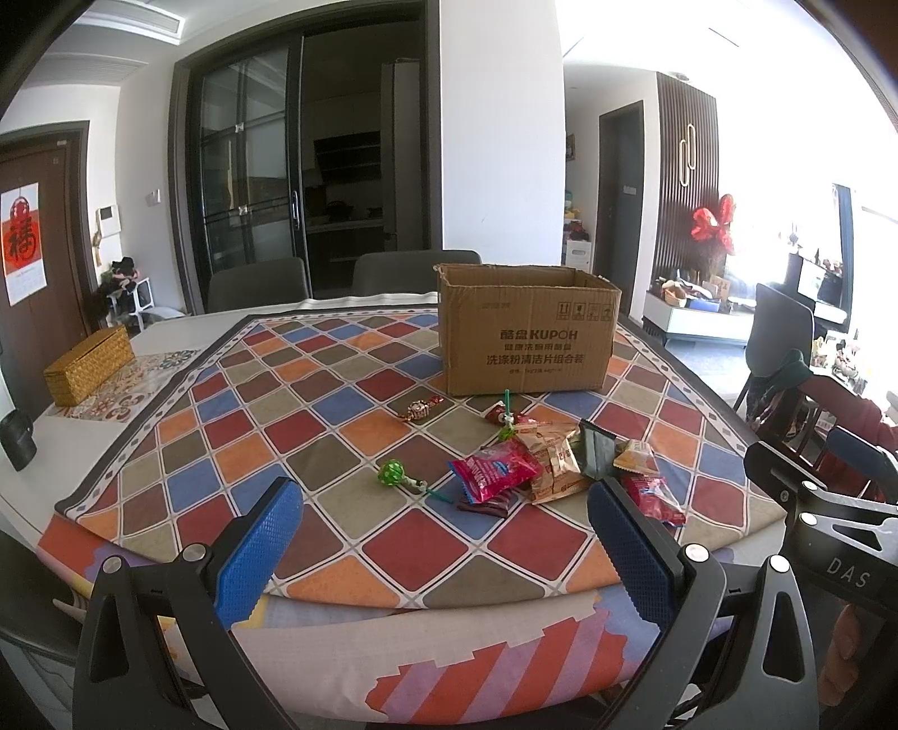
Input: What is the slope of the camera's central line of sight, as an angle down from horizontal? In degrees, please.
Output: 27
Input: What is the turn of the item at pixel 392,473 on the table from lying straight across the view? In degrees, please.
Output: 9
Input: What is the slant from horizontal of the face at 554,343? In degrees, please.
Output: 89
